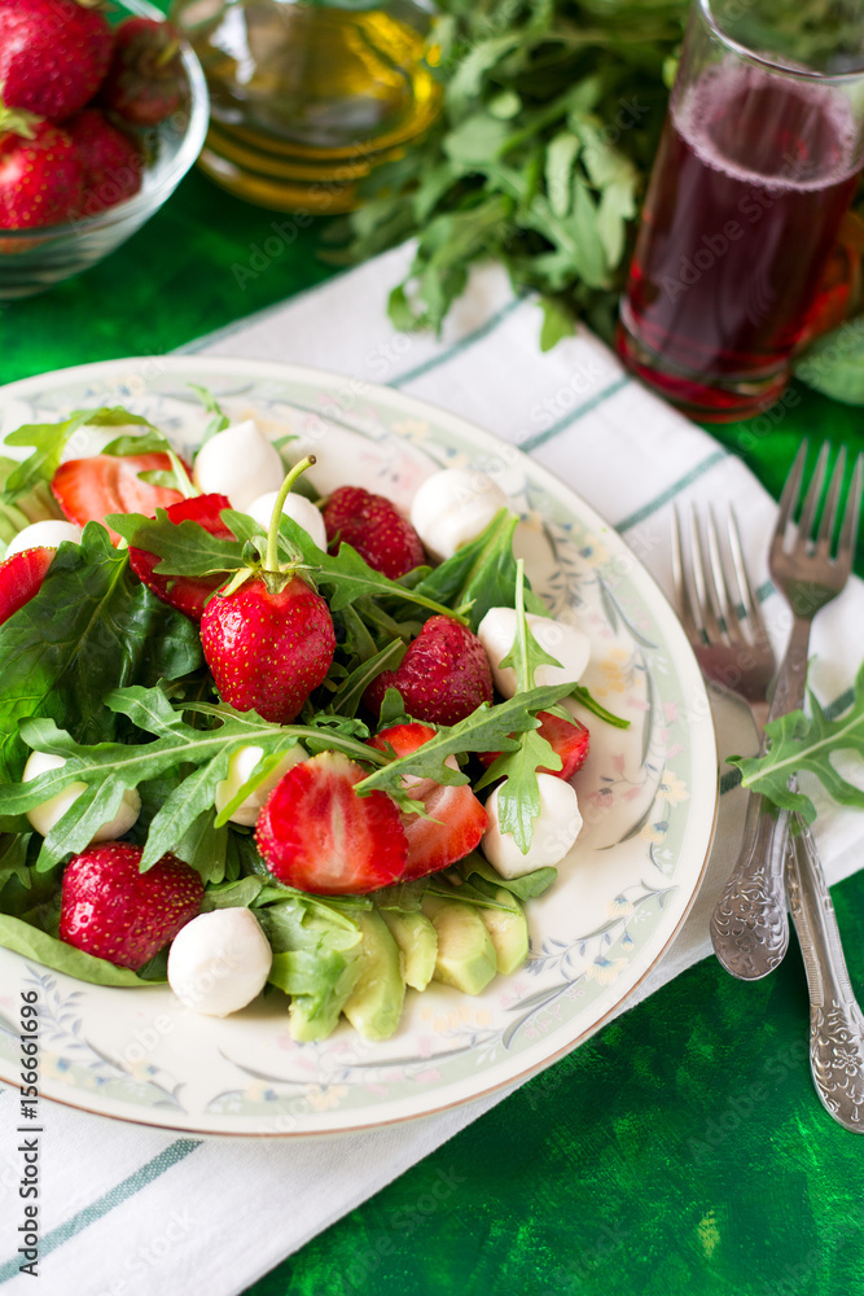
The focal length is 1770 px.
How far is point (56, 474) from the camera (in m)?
0.519
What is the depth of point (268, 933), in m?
0.449
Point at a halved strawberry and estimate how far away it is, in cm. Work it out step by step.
Pixel: (438, 804)
Edges: (402, 725), (454, 863)
Span in the image = √((454 - 402)² + (863 - 725)²) = 147 px
Actual span ≈ 3.8 cm
Distance = focal length · actual span / span in the image = 1770 · 3.8 / 147 = 45.8 cm
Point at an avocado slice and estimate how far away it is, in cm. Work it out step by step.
Pixel: (376, 981)
Edges: (375, 1038), (376, 910)
Span in the image = √((376 - 375)² + (1038 - 910)²) = 128 px
Actual span ≈ 3.2 cm
Distance = focal length · actual span / span in the image = 1770 · 3.2 / 128 = 44.2 cm
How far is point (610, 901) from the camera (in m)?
0.466
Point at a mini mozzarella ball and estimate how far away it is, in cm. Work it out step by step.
Pixel: (70, 796)
Edges: (21, 778), (131, 826)
Span in the image = √((131 - 21)² + (826 - 778)²) = 120 px
Actual span ≈ 3.1 cm
Distance = focal length · actual span / span in the image = 1770 · 3.1 / 120 = 45.7 cm
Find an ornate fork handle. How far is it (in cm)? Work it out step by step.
Pixel: (761, 854)
Edges: (742, 979), (797, 616)
Span in the image = √((797 - 742)² + (979 - 616)²) = 367 px
Actual span ≈ 10.2 cm
Distance = focal length · actual span / span in the image = 1770 · 10.2 / 367 = 49.2 cm
